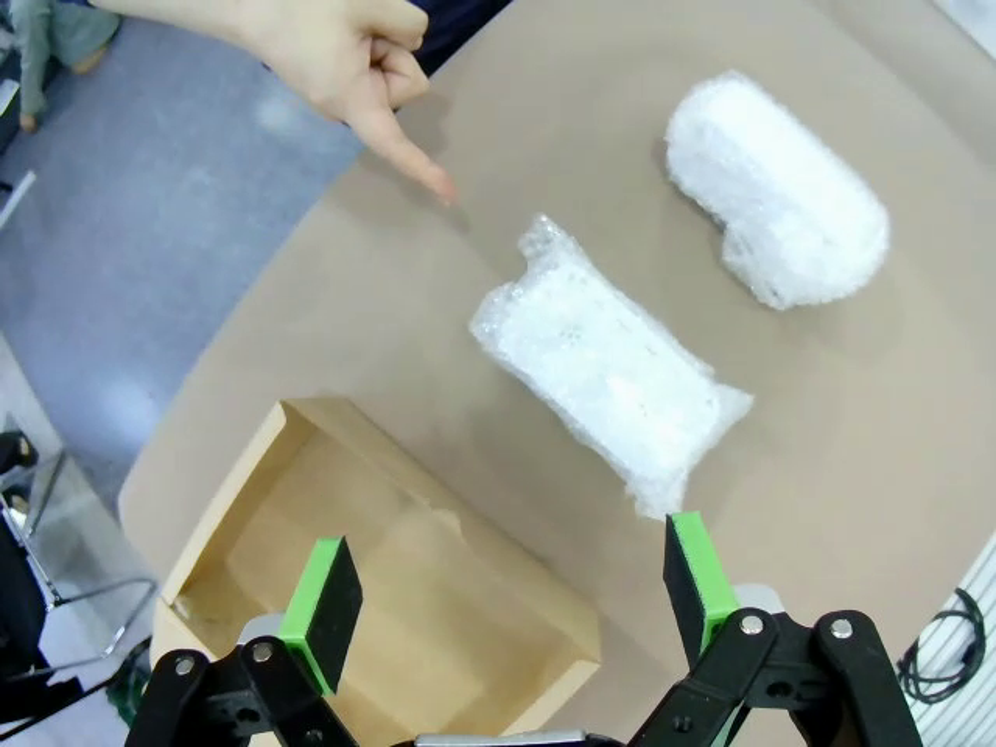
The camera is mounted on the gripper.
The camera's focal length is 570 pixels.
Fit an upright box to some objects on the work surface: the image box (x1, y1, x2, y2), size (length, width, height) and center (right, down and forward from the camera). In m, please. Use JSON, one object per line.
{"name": "bubble wrapped package", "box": [666, 72, 889, 310], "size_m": [0.152, 0.093, 0.084], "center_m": [0.171, -0.111, 0.326]}

